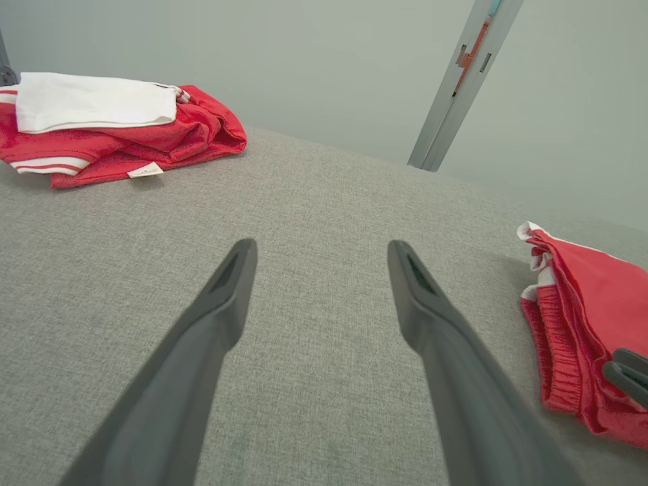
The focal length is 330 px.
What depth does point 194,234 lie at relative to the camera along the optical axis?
257mm

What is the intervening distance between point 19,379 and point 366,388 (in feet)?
0.626

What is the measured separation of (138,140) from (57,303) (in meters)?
0.166

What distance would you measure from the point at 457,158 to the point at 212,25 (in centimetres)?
59.0

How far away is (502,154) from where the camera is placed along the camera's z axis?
0.736m

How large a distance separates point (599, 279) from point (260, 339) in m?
0.259

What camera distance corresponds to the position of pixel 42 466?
14.4cm

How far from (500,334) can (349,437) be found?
0.142 metres

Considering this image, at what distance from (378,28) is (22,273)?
25.73 inches

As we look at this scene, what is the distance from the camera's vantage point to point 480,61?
623 millimetres

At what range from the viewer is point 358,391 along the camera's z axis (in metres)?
0.199

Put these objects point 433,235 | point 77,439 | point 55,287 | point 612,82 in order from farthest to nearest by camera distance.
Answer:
point 612,82 > point 433,235 > point 55,287 > point 77,439

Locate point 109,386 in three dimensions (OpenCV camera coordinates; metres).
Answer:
(-0.115, 0.077, 0.171)

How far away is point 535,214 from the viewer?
0.422m

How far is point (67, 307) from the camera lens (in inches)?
7.67

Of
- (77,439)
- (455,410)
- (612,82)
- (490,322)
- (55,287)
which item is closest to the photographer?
(455,410)

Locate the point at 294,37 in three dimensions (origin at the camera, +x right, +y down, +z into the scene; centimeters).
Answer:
(-5.7, -40.1, 62.2)

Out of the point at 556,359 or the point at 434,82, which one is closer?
the point at 556,359

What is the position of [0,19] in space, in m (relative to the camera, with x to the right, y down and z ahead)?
(-0.707, -0.488, 0.637)

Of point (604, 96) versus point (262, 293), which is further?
point (604, 96)

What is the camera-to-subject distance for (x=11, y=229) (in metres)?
0.226

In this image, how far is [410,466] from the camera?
179 mm

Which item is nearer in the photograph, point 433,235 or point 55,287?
point 55,287
